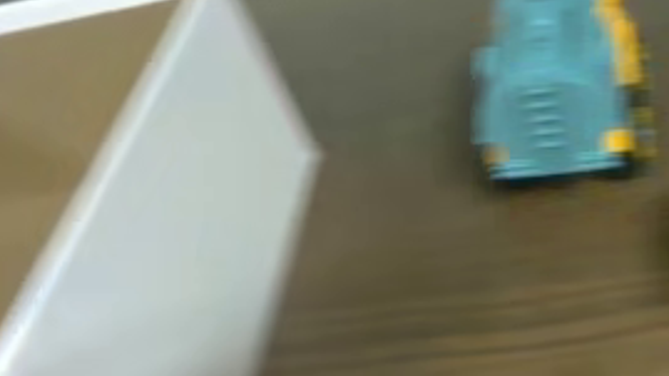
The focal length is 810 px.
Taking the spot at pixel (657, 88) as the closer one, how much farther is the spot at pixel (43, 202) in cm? 10.0 cm
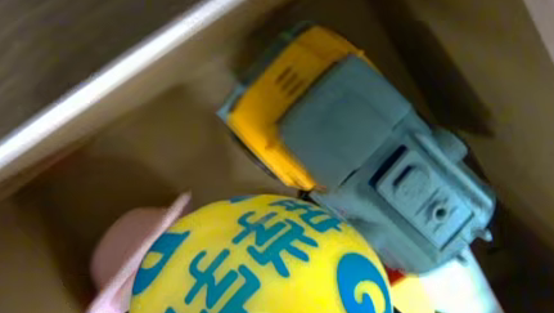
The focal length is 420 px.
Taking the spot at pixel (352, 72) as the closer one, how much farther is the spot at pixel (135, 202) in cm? 6.2 cm
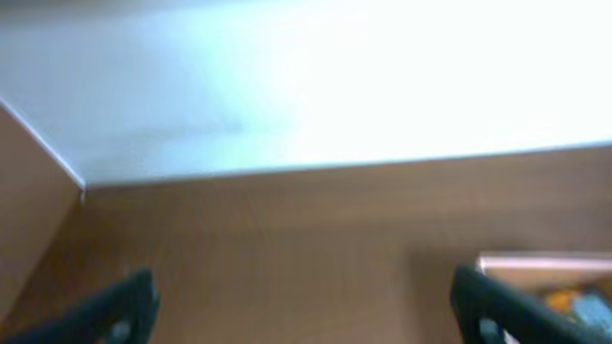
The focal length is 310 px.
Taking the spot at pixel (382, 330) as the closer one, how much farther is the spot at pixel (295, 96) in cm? 9.4 cm
